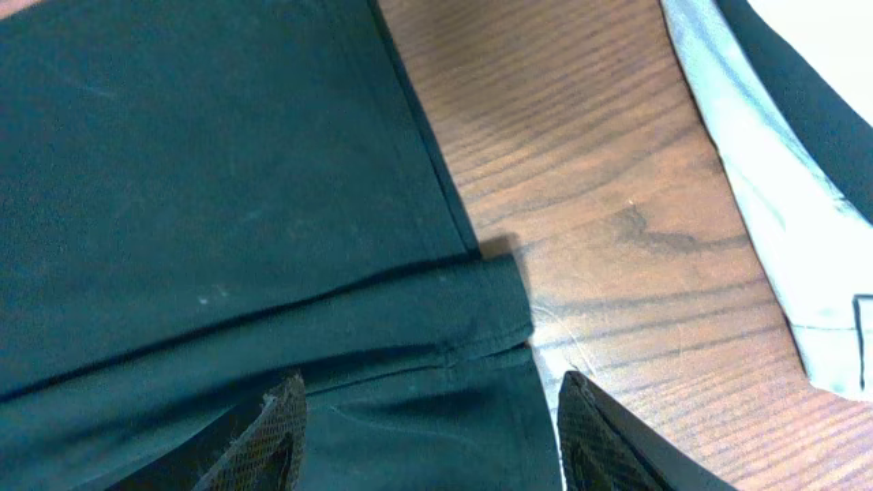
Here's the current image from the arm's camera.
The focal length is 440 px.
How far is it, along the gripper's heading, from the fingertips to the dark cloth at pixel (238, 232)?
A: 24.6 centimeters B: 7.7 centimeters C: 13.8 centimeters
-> C: 13.8 centimeters
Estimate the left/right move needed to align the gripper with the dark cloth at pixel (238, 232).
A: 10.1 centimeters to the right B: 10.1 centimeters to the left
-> B: 10.1 centimeters to the left
